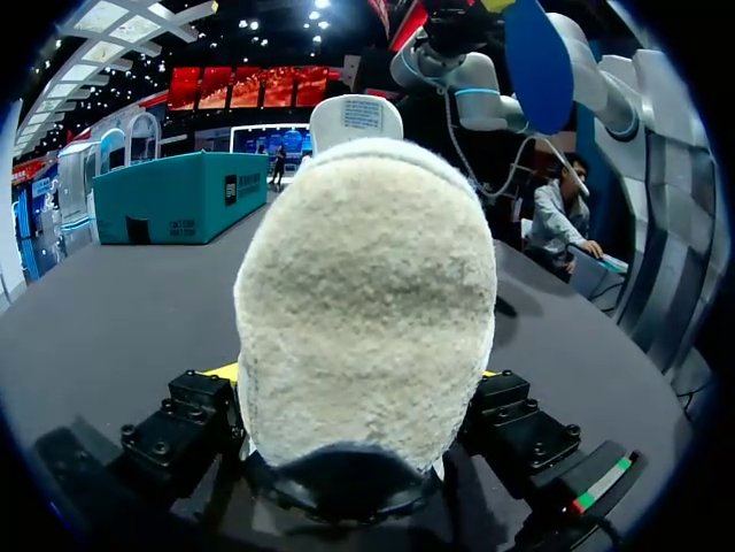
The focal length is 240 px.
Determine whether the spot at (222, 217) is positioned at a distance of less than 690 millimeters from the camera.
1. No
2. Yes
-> 2. Yes
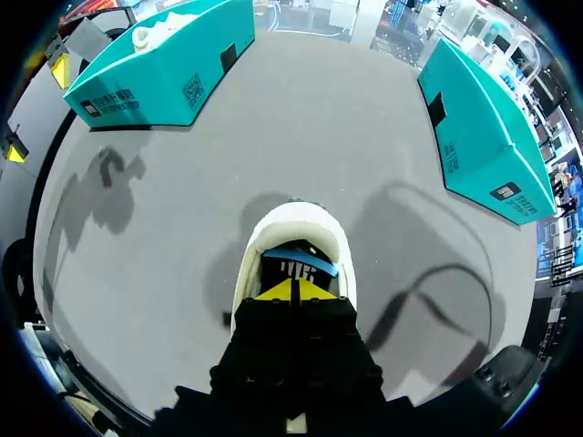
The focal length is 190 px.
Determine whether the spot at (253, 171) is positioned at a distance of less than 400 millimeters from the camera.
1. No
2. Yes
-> 2. Yes
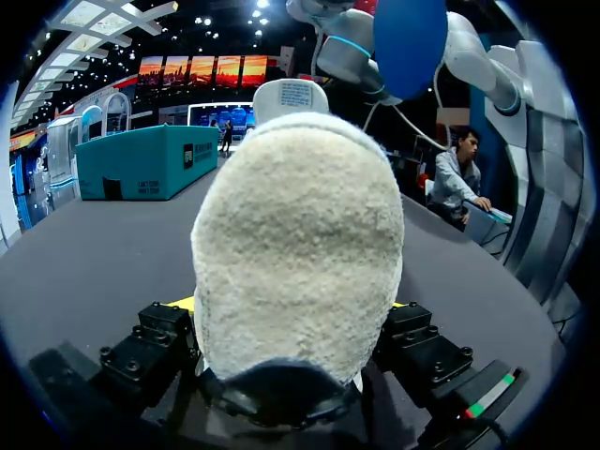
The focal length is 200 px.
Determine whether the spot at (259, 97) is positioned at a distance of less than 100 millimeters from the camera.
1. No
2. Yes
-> 1. No
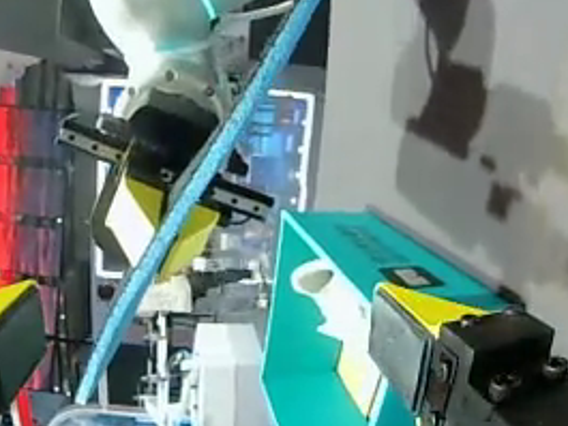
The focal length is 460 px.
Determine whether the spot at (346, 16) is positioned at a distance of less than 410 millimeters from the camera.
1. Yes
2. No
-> 2. No
